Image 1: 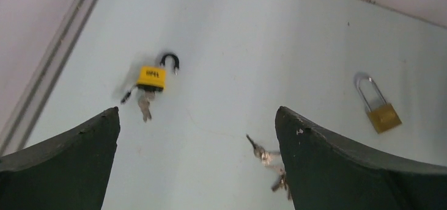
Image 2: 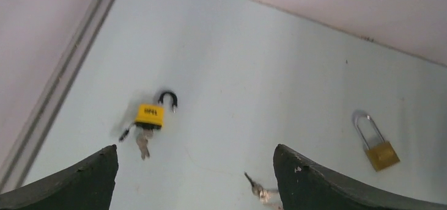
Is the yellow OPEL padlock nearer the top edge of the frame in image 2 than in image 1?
No

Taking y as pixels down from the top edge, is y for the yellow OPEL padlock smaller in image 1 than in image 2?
Yes

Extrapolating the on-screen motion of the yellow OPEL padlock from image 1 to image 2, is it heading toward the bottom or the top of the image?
The bottom

